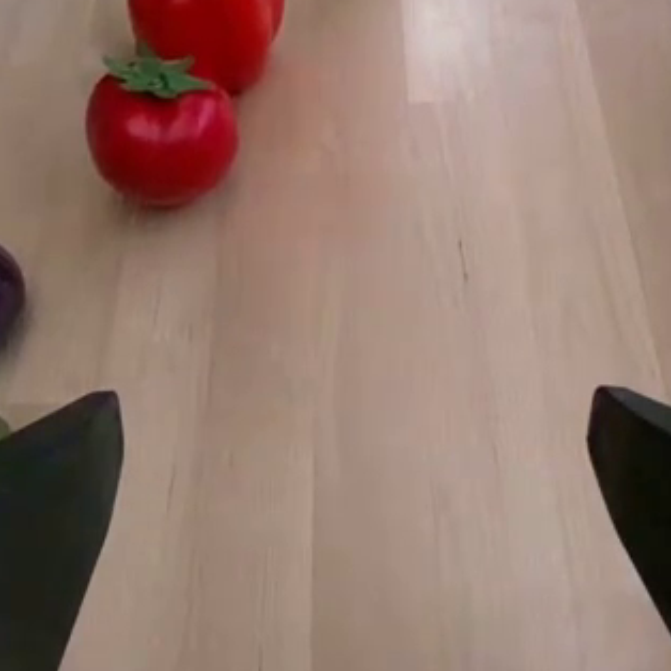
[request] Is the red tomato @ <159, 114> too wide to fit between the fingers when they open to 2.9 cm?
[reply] Yep
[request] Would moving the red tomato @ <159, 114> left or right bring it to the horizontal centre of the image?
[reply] Right
